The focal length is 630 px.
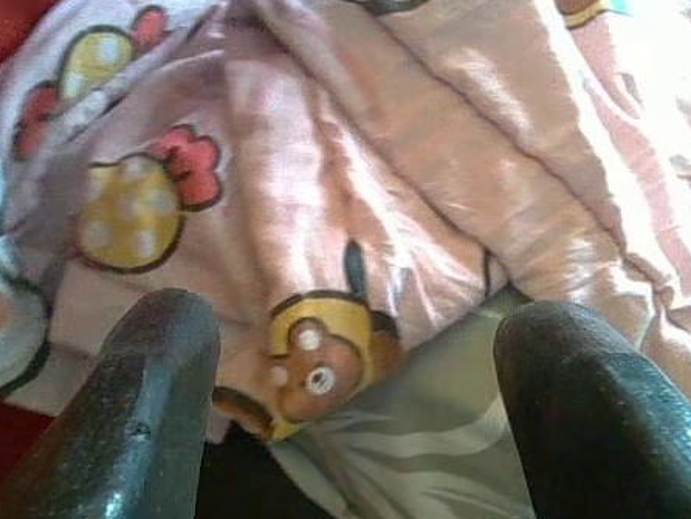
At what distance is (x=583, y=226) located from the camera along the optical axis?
0.325m

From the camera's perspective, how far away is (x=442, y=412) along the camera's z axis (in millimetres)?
340

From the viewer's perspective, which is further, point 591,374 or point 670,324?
point 670,324

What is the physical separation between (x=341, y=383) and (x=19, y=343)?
17.9cm

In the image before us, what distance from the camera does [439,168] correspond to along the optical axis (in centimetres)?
34.0

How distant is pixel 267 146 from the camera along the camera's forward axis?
32.7 centimetres

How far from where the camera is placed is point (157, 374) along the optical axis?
7.0 cm

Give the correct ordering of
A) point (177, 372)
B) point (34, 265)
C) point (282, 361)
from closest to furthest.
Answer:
1. point (177, 372)
2. point (282, 361)
3. point (34, 265)

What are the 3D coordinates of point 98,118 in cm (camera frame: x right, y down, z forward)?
(-14.4, -8.2, 35.9)

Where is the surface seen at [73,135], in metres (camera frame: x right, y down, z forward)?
(-0.156, -0.071, 0.351)

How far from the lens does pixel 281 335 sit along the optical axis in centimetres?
29.4

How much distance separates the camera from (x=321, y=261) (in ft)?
0.990

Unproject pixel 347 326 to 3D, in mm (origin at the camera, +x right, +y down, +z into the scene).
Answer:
(1, 32, 297)

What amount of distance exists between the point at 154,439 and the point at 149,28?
1.231 ft

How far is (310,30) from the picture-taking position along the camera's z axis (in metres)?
0.354

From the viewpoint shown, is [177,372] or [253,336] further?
[253,336]

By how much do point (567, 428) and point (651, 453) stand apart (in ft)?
0.053

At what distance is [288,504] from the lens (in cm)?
48.7

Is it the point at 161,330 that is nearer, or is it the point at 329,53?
the point at 161,330

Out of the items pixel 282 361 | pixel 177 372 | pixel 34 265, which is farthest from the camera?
pixel 34 265

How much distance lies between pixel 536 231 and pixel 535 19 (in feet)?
0.385

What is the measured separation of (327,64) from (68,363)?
0.224 meters

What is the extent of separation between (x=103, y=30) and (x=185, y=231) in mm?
144
